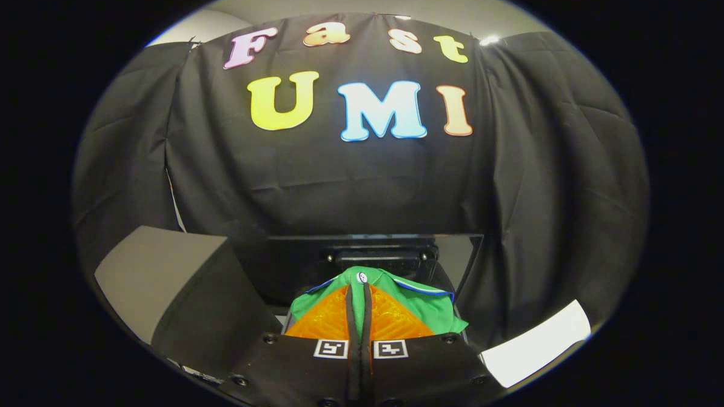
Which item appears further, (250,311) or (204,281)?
(250,311)

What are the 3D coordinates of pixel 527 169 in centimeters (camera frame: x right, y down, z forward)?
(73.7, -18.2, 64.1)

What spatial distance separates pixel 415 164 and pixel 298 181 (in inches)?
20.54

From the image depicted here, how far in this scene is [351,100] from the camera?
2.456 feet

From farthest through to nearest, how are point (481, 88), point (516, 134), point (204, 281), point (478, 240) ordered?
point (481, 88) → point (516, 134) → point (478, 240) → point (204, 281)

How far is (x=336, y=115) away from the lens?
2.531ft

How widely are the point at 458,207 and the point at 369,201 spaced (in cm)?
47.3

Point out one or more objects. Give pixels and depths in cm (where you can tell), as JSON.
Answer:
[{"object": "green garment", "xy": [431, 312]}, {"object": "washing machine", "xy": [309, 266], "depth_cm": 31.8}]

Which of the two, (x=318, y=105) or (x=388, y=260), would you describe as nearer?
(x=388, y=260)

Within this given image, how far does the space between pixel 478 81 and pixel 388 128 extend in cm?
65.6

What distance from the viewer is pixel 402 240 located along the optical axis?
28.9 cm

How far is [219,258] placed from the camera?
0.263 m

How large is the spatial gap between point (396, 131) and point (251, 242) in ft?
2.996

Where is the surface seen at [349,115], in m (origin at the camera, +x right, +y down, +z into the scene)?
(-0.053, -0.428, 0.770)

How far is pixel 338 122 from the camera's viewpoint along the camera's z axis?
2.561 ft

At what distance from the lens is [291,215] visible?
86.6 centimetres

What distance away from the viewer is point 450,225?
97.8cm

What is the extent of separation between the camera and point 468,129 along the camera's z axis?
32.01 inches
